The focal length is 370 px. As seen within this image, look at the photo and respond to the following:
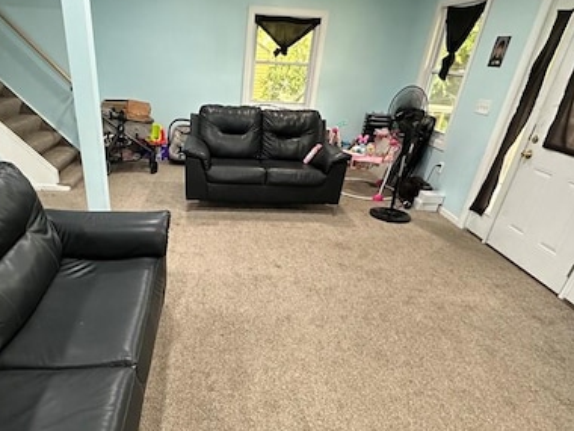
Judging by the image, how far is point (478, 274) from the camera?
2989 millimetres

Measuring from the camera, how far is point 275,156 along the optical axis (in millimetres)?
3967

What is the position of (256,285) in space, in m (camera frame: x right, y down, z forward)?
(-0.23, 0.47, 2.40)

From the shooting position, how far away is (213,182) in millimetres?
3399

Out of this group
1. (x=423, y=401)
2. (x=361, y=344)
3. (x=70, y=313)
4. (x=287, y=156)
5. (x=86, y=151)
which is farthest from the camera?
(x=287, y=156)

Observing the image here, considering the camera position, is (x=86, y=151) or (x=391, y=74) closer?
(x=86, y=151)

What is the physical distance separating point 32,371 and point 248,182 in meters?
2.60

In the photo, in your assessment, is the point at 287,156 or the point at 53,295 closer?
the point at 53,295

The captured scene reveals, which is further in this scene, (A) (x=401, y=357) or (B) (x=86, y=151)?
(B) (x=86, y=151)

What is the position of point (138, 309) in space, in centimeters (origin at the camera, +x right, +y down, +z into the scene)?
(-59, 37, 134)

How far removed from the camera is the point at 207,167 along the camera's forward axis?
11.0 ft

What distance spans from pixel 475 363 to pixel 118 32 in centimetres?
511

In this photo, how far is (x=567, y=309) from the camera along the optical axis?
2.69m

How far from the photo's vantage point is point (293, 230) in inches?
131

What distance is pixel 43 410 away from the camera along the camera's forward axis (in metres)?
0.87

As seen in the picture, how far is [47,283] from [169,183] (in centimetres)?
281

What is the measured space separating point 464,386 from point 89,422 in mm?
1687

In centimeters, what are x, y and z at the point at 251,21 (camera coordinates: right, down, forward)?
(-53, -235, 501)

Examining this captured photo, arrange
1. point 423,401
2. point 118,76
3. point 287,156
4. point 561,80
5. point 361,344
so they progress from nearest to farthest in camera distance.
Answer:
point 423,401 < point 361,344 < point 561,80 < point 287,156 < point 118,76

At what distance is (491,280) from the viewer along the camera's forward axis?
2928 mm

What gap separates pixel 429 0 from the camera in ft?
16.8

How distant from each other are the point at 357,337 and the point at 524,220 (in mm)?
1909

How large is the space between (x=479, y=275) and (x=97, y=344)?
8.89ft
